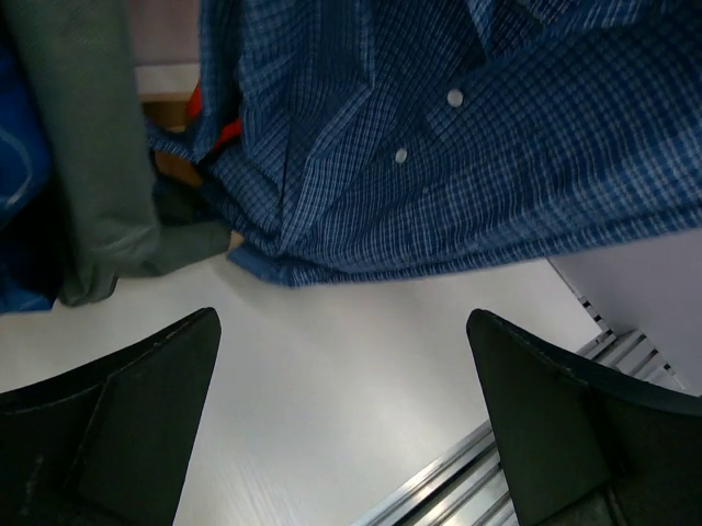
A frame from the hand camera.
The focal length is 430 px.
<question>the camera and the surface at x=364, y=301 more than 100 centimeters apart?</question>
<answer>No.</answer>
